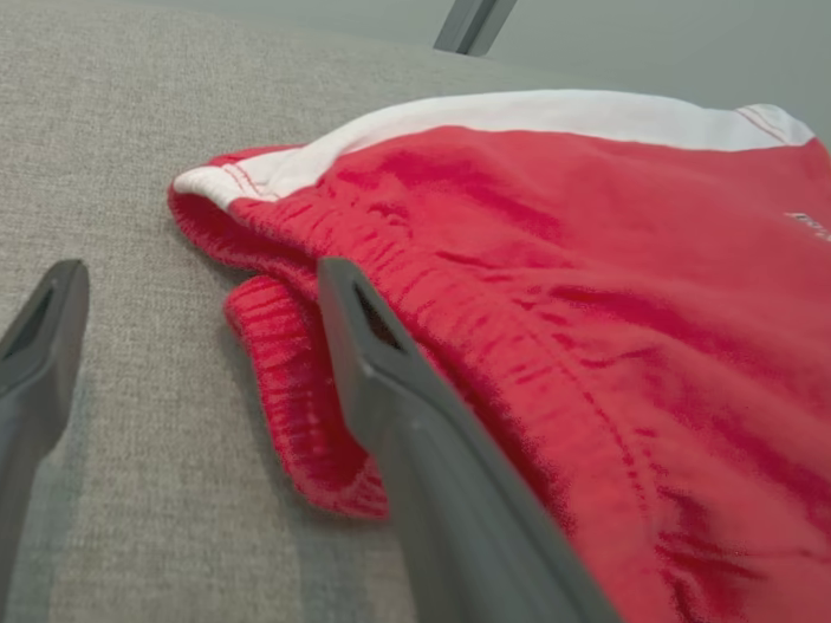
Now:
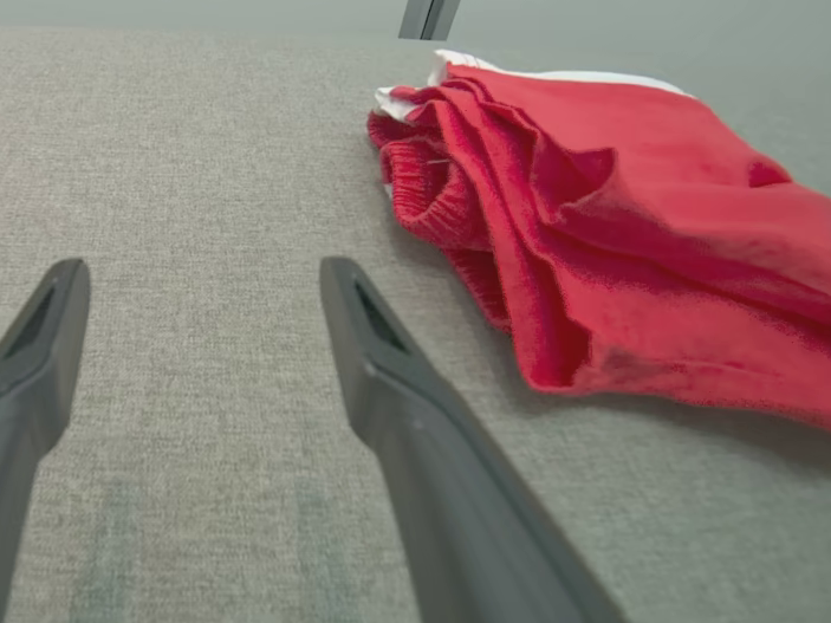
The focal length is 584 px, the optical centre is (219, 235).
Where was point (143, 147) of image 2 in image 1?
[140, 227]
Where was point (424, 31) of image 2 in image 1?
[463, 43]
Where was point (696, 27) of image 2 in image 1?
[756, 73]
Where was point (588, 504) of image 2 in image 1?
out of view
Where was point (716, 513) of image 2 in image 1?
out of view
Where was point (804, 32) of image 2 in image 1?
out of view
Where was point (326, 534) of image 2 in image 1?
out of view
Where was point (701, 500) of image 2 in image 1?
out of view
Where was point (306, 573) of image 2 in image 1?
out of view
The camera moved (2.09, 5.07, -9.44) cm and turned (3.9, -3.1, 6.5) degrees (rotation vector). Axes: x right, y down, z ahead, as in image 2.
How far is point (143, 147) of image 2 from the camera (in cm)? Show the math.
In image 1: (140, 227)
Lens distortion: small
Corrected for the turn = (140, 227) rotated by (-3.9, 3.1, -6.5) degrees = (174, 274)
Shift in y = 274 - 147 = 127 px
Pixels from centre = 274 - 235 = 39 px
Depth = (focal length * move down - pixels from centre * move ahead) / shift = (584 * 5.07 - 39 * (-9.44)) / 127 = (2960.88 - (-368.16)) / 127 = 3329.04 / 127 = 26.2 cm
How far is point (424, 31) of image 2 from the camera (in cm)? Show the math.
In image 1: (463, 43)
Lens distortion: small
Corrected for the turn = (463, 43) rotated by (-3.9, 3.1, -6.5) degrees = (474, 54)
Shift in x = 474 - 424 = 50 px
Pixels from centre = 474 - 219 = 255 px
Depth = (focal length * move right - pixels from centre * move ahead) / shift = (584 * 2.09 - 255 * (-9.44)) / 50 = (1220.56 - (-2407.2)) / 50 = 3627.76 / 50 = 72.6 cm
